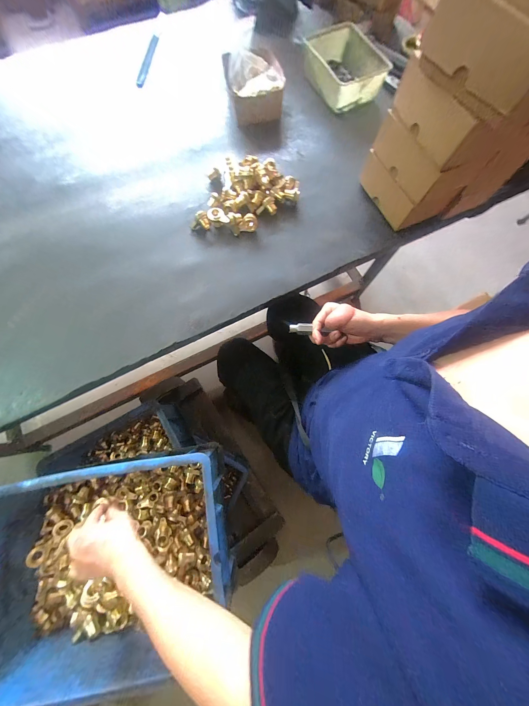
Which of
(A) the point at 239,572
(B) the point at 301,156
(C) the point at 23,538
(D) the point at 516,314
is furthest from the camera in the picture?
(A) the point at 239,572

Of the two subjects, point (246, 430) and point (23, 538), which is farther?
point (246, 430)

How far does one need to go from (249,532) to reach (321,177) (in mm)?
1023

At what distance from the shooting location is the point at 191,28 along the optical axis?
0.678 metres

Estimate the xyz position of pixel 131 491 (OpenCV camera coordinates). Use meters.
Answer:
(-0.291, 0.303, 0.503)

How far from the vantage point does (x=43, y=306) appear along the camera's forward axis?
0.440m

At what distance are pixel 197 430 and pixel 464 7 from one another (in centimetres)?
99.8

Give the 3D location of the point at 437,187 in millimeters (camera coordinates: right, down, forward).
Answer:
(312, -297, 414)

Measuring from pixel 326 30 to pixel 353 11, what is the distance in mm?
97

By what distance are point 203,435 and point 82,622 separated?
1.554 ft

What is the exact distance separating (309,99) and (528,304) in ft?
2.458

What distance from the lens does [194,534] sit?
464 mm

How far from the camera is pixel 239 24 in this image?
566 millimetres

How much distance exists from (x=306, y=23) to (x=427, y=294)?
1174mm

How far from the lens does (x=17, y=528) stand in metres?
0.430

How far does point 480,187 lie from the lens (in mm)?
473

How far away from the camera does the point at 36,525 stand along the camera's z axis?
0.450m

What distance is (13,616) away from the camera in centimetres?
41.0

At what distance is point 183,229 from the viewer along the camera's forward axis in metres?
0.503

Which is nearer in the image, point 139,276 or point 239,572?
point 139,276

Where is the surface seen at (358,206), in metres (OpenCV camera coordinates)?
(0.217, -0.337, 0.529)

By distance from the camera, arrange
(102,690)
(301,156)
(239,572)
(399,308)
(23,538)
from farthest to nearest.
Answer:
(399,308) → (239,572) → (301,156) → (23,538) → (102,690)

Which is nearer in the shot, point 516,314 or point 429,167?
point 516,314
